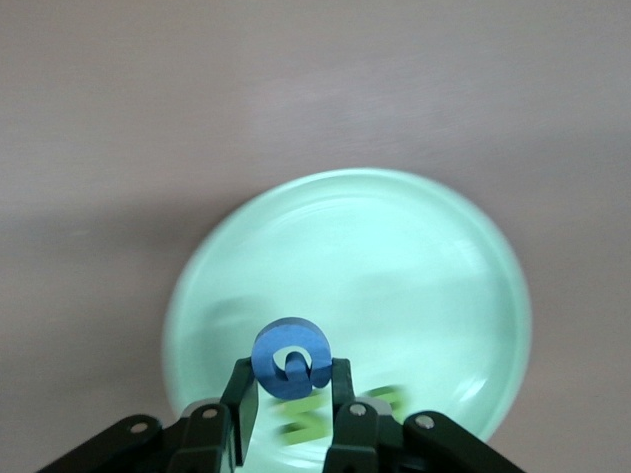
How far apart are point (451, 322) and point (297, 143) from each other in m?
0.14

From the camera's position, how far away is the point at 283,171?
0.711 feet

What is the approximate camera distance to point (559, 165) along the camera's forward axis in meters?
0.23

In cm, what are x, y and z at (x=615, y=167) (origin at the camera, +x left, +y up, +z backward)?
(-18.4, 4.2, -23.4)

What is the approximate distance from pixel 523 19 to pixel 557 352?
206 mm

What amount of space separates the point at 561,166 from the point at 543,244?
0.05 metres

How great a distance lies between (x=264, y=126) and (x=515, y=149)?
147 millimetres

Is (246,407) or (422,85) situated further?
(422,85)

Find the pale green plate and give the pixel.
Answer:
(435, 297)

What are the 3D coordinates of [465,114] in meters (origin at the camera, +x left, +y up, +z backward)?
(-0.086, 0.070, -0.221)

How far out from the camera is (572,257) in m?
0.24

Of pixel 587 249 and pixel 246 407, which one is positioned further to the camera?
pixel 587 249

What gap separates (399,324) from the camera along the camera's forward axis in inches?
9.20

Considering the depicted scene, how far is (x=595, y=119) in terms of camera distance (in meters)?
0.23

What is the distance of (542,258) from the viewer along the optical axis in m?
0.24

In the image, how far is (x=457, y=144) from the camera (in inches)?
8.78

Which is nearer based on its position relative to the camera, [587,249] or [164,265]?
[164,265]

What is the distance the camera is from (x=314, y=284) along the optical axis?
0.22m
